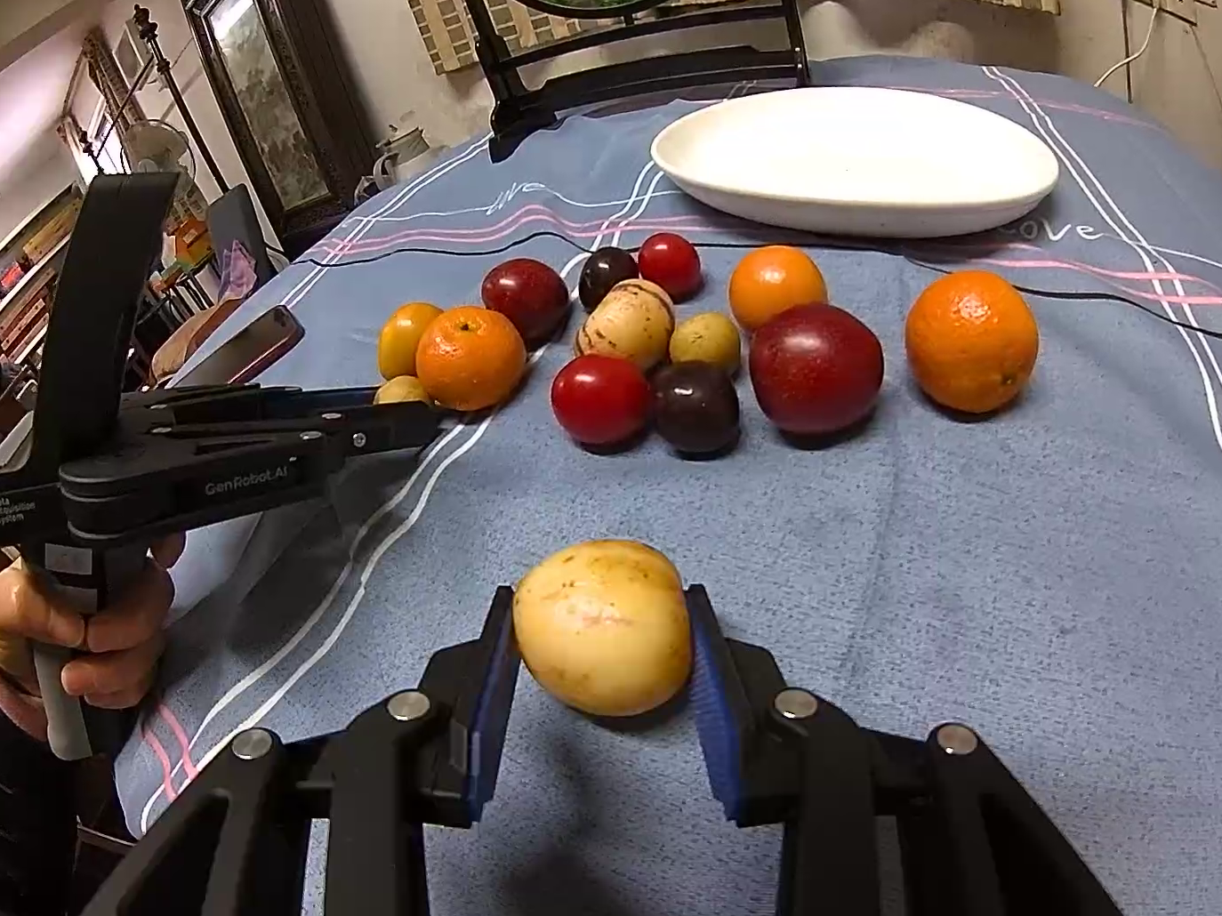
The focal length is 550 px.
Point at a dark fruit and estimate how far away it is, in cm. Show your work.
Location: (697, 402)
Opposite edges: (696, 361), (696, 456)
Size in pixels = 456 - 361 = 95 px
True size: about 3.0 cm
Distance = focal length * true size / size in pixels = 550 * 3.0 / 95 = 17.4 cm
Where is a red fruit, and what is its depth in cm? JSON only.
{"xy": [816, 362], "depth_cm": 14.5}
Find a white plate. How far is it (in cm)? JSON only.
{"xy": [845, 161], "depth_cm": 29.1}
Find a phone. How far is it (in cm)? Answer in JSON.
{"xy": [272, 333], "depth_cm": 36.5}
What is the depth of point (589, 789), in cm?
11.1
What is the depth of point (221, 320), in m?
1.538
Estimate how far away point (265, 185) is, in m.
1.500
